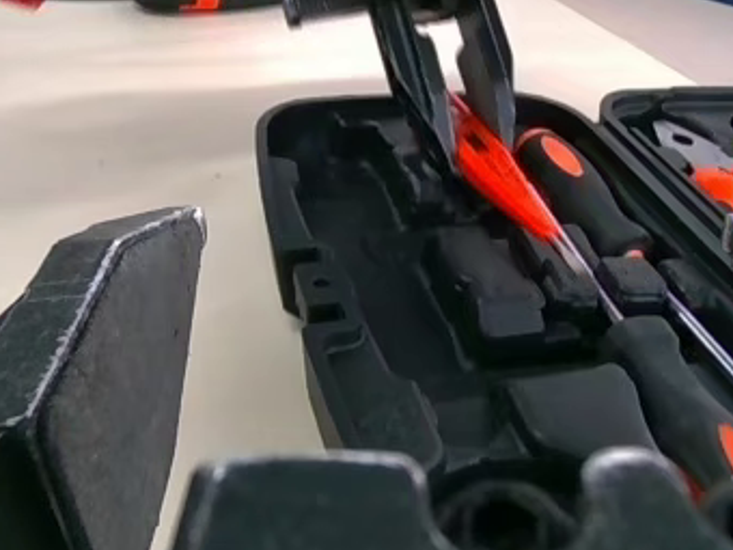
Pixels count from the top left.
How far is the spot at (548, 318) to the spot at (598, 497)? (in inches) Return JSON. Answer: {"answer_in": 8.6}
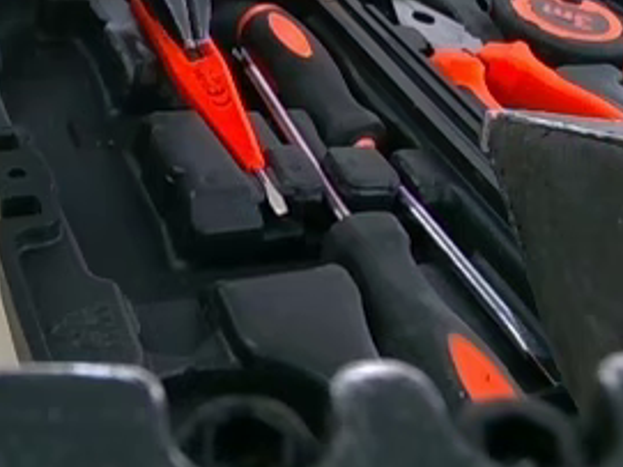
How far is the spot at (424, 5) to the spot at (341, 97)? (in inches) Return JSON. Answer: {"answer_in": 3.6}
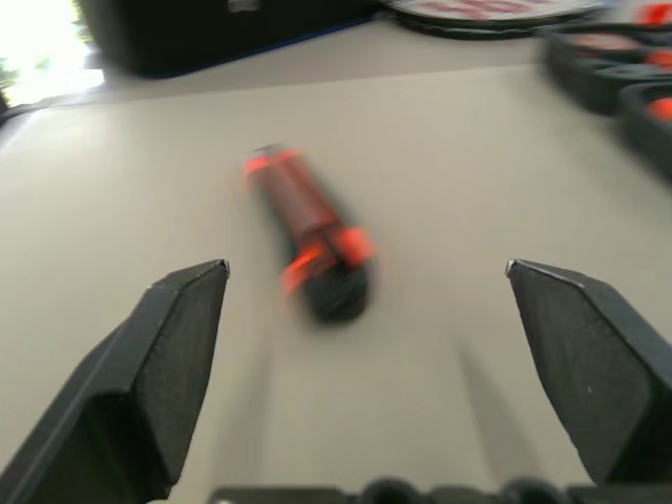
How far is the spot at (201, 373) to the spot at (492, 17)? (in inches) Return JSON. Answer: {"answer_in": 17.6}
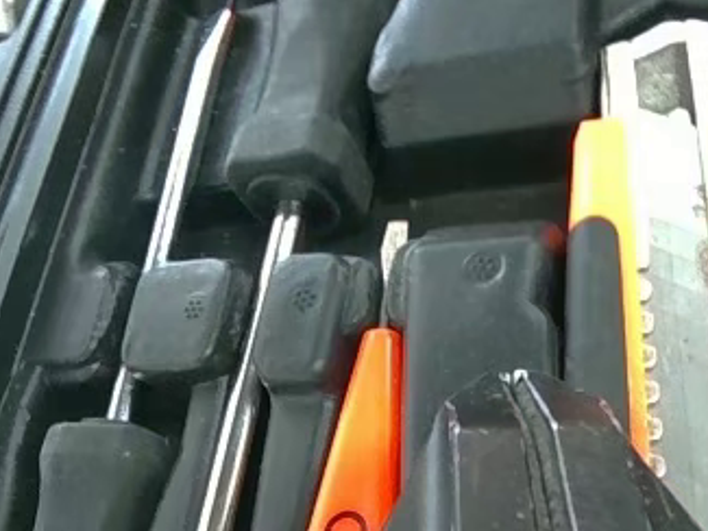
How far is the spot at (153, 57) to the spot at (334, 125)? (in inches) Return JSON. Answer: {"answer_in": 1.9}
